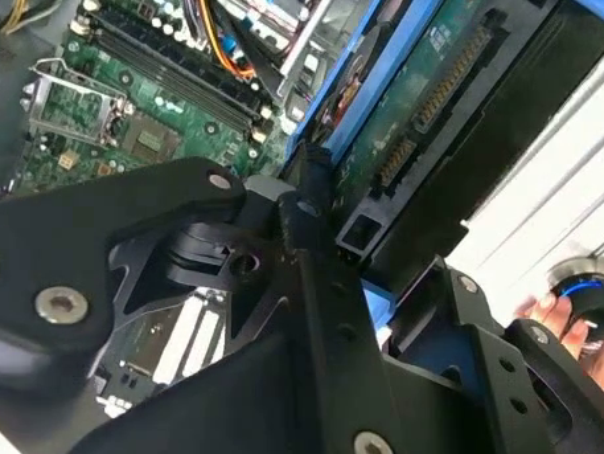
In this picture, how far from the camera is the point at (95, 172)? Reply in plain English. Answer: Its depth is about 458 mm.
Find the depth of the point at (352, 448). Reply in plain English. Answer: Roughly 62 mm.
Using depth, how far is the point at (95, 172) from the point at (352, 448)? Reply in plain English. Answer: Roughly 442 mm.
If you measured straight from the point at (86, 208) to the point at (435, 154) with a ruler, what would you get? Reply in plain English. Answer: About 68 mm, straight-line.
What distance is the point at (86, 208) from the camera at? Reply in plain English. Answer: 85 mm.
Depth-wise, the point at (317, 154) or the point at (233, 65): which comes first? Reply in plain English. Answer: The point at (317, 154) is closest.
